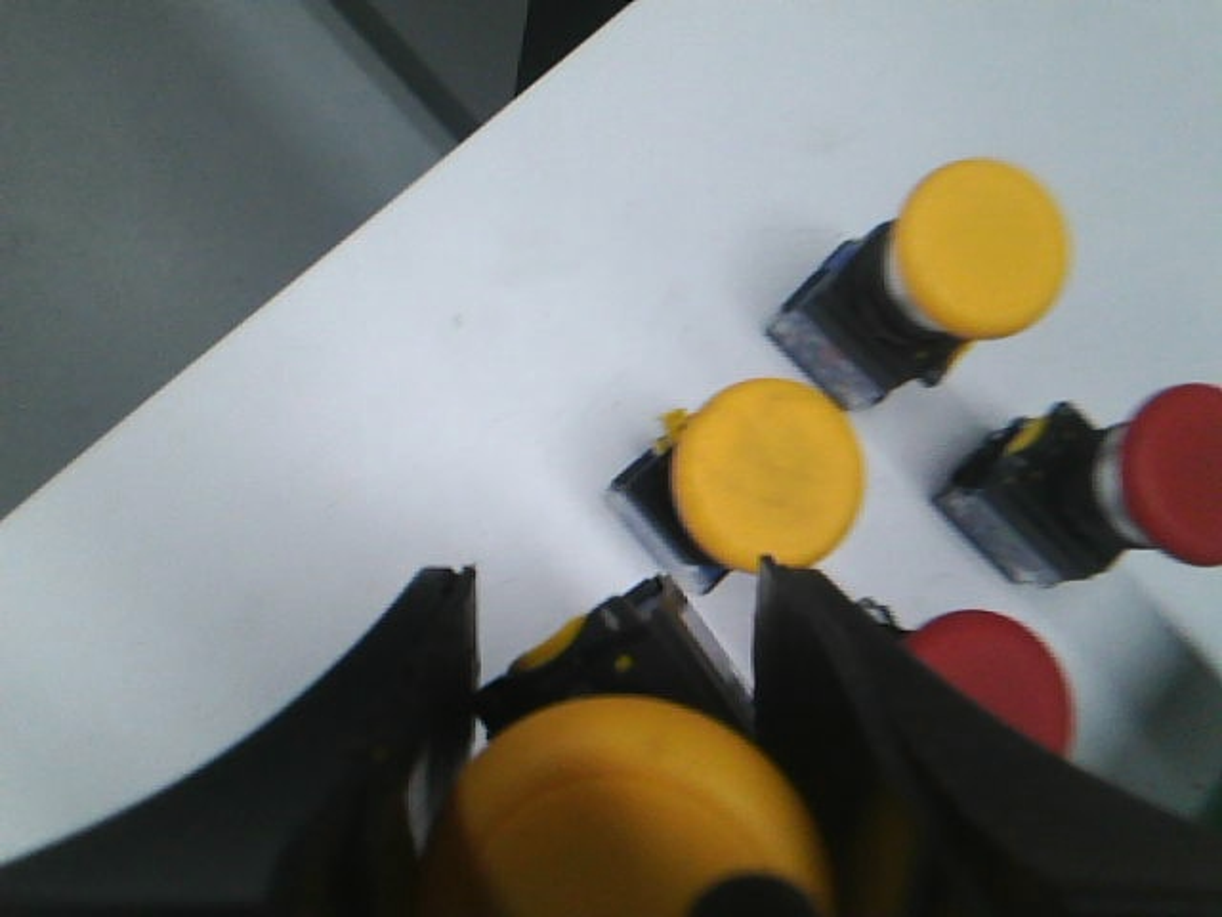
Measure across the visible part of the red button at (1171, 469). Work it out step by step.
Real span ≈ 3.3 cm
Endpoints: (1171, 388), (1171, 553)
Apparent span = 553 - 388 = 165 px
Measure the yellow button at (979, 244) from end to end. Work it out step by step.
Real span ≈ 3.6 cm
Endpoints: (941, 168), (1021, 329)
Apparent span = √((1021 - 941)² + (329 - 168)²) = 180 px
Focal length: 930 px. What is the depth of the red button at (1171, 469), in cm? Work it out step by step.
Distance from the camera = focal length × real span / apparent span = 930 × 3.3 / 165 = 18.6 cm
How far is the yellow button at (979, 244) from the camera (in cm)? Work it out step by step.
Distance from the camera = focal length × real span / apparent span = 930 × 3.6 / 180 = 18.6 cm
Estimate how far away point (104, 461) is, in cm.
22.3
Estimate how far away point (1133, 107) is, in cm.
29.4
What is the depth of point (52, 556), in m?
0.218
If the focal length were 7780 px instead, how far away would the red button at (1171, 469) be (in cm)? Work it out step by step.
Distance from the camera = focal length × real span / apparent span = 7780 × 3.3 / 165 = 155.6 cm
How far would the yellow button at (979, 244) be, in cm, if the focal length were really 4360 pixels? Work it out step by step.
Distance from the camera = focal length × real span / apparent span = 4360 × 3.6 / 180 = 87.2 cm
